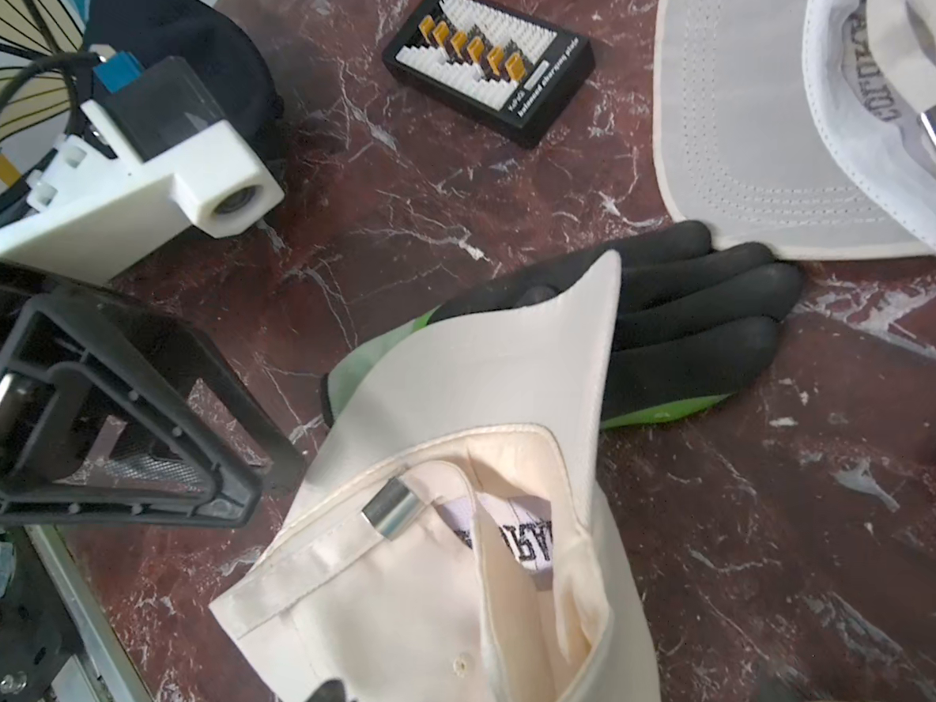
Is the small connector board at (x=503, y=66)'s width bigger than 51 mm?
yes
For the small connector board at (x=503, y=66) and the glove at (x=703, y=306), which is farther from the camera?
the small connector board
